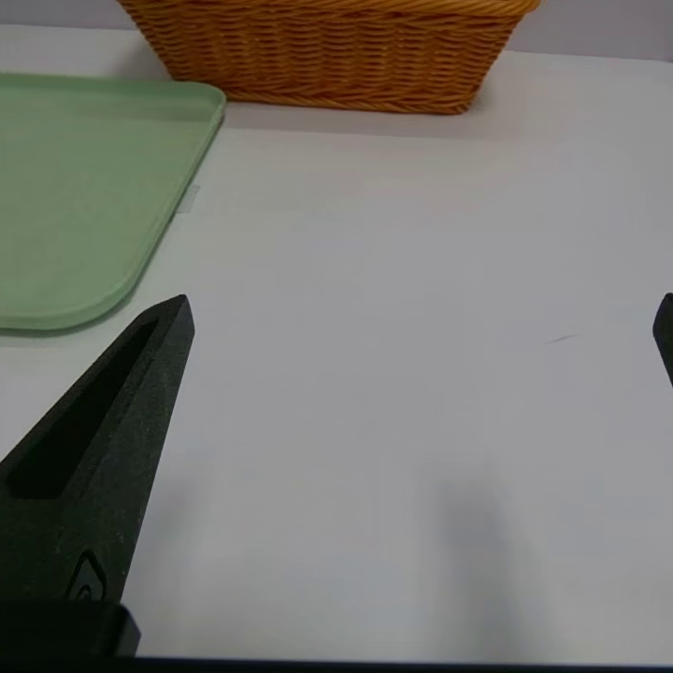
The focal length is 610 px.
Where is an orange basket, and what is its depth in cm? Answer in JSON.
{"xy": [358, 54], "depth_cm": 41.4}
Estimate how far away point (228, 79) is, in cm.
44.5
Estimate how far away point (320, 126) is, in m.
0.430
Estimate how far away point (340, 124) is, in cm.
43.4
